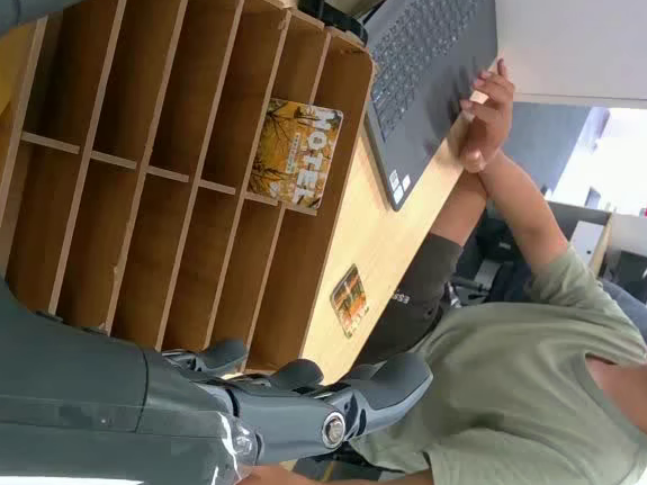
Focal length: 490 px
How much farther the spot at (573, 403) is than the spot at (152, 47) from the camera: 58.5 centimeters.
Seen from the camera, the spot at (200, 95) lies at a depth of 25.0 centimeters.
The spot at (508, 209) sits 91.6 centimeters from the camera.
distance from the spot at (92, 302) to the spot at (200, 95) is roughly 11.9 centimeters
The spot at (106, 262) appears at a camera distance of 23.5 centimeters.
